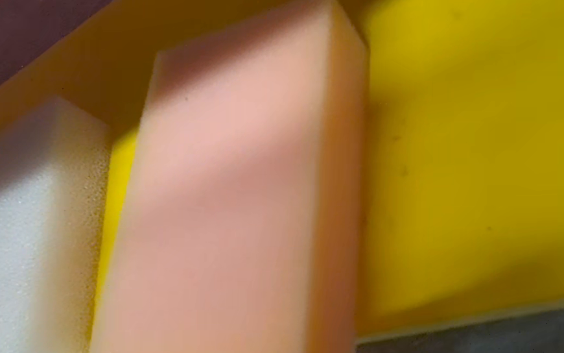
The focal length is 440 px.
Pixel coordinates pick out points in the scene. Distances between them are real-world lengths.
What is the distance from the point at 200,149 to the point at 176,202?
1.6 centimetres

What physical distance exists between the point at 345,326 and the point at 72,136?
5.78 inches

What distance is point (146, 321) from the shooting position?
0.118 meters

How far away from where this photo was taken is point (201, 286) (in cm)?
11.0

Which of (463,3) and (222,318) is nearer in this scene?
(222,318)

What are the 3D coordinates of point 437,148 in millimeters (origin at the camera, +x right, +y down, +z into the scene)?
(42, -7, 116)

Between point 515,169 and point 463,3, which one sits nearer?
point 515,169

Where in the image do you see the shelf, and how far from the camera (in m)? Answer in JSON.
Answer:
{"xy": [561, 114], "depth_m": 0.103}

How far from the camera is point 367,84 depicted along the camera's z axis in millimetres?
134

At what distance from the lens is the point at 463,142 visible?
11.3cm

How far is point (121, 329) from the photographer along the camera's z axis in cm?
12.3

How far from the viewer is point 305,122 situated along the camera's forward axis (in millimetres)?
108

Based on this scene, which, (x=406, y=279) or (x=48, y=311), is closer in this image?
(x=406, y=279)

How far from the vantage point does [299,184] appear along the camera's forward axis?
0.103m

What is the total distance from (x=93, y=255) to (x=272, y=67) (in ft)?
0.369

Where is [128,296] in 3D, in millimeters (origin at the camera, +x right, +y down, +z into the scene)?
(-43, 32, 125)

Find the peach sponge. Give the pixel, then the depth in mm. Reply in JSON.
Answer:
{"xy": [224, 215], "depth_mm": 113}

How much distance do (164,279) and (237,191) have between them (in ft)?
0.100

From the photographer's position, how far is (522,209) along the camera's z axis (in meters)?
0.101
